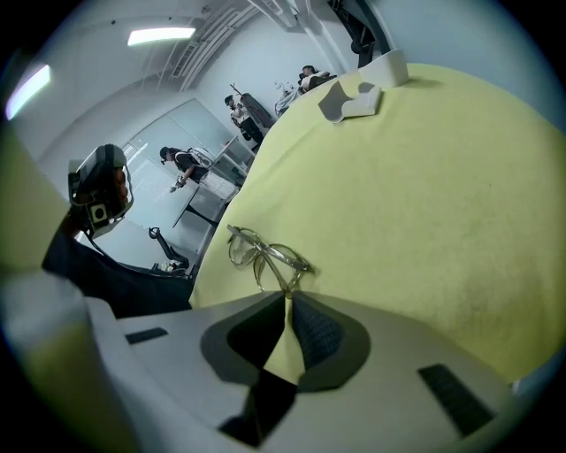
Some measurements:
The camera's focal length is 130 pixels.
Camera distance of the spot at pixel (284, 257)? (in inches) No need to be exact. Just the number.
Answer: 5
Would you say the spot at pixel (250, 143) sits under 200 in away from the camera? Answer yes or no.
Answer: yes
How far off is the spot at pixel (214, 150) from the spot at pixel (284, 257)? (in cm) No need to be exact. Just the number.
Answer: 362
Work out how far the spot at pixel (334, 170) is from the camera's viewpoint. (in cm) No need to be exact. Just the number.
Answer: 16
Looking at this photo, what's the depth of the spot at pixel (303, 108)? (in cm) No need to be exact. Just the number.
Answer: 46
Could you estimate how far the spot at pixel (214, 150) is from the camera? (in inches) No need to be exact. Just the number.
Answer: 107
